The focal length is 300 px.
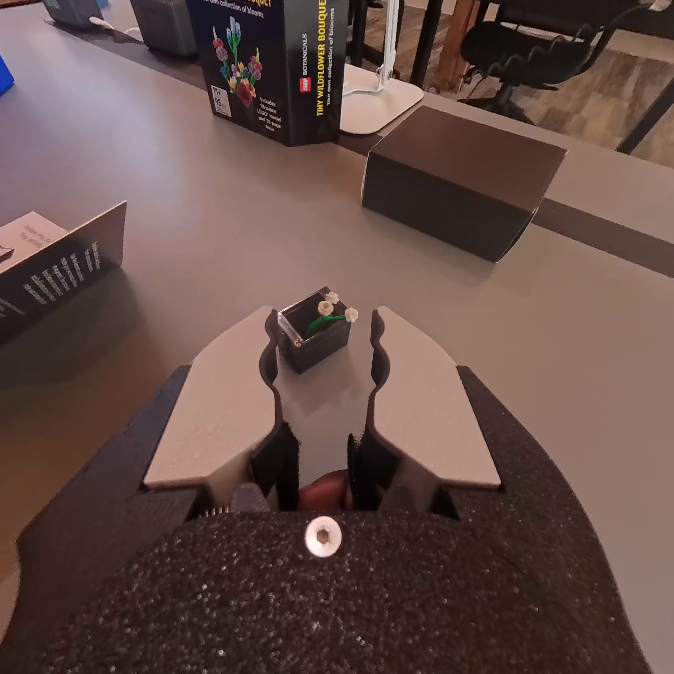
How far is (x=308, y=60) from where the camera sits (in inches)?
9.75

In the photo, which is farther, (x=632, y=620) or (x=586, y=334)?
(x=586, y=334)

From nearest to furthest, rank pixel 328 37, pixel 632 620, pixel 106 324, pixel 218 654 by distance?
1. pixel 218 654
2. pixel 632 620
3. pixel 106 324
4. pixel 328 37

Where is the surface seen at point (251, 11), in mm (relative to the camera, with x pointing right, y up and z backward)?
(-68, 259, -229)

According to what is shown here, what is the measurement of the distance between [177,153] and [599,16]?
1.487 meters

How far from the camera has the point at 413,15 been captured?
3.081m

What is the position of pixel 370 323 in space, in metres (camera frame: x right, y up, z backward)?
(0.021, 0.010, -0.196)

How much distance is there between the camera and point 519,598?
0.045 meters

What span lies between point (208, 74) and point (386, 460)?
39.6 centimetres

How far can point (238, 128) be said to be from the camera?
1.031ft

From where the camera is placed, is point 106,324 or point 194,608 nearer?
point 194,608

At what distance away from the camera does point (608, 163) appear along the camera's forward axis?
32.3cm

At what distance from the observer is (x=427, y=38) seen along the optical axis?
141.1 cm

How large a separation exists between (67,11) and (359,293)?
0.643m

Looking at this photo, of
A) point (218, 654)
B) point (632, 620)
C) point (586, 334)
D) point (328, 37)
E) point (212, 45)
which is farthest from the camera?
point (212, 45)

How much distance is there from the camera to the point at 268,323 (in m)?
0.112

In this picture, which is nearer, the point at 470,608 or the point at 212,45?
the point at 470,608

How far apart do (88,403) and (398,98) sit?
450 millimetres

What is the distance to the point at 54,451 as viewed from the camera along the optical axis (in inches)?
5.67

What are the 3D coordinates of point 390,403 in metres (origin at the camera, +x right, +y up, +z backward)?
(0.014, -0.018, -0.081)

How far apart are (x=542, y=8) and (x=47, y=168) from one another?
1622mm

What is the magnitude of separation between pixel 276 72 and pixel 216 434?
312 millimetres

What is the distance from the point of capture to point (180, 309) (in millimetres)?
191
